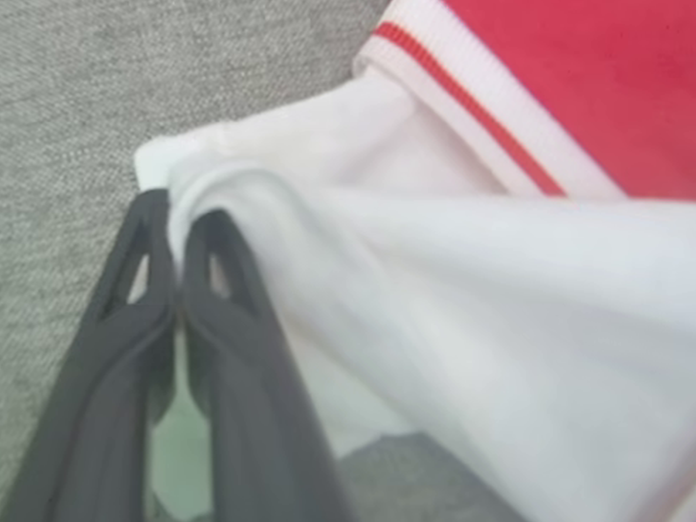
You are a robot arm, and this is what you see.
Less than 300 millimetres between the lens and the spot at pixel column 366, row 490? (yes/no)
Yes.
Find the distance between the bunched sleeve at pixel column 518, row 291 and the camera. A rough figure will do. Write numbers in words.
One hundred ten millimetres.
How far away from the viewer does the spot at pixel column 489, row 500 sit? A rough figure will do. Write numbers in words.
One hundred twenty millimetres.
